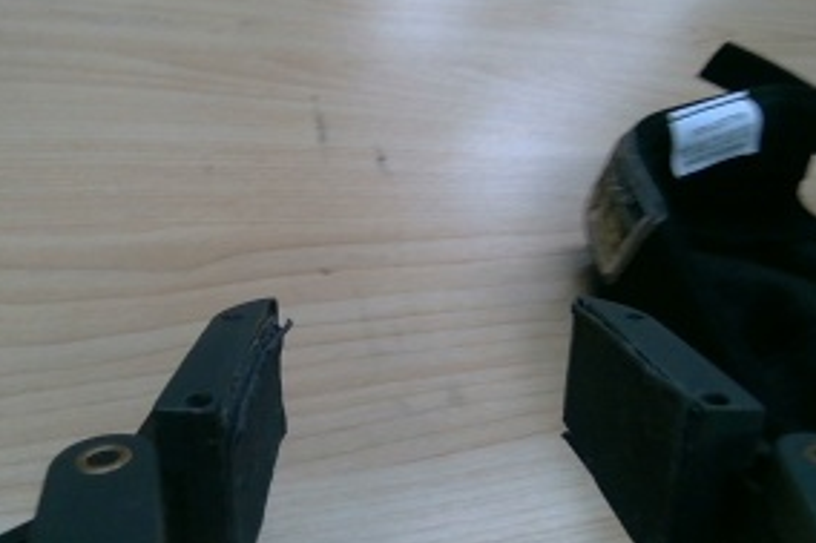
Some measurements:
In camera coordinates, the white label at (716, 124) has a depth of 18 cm.
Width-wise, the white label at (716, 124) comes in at 2 cm.
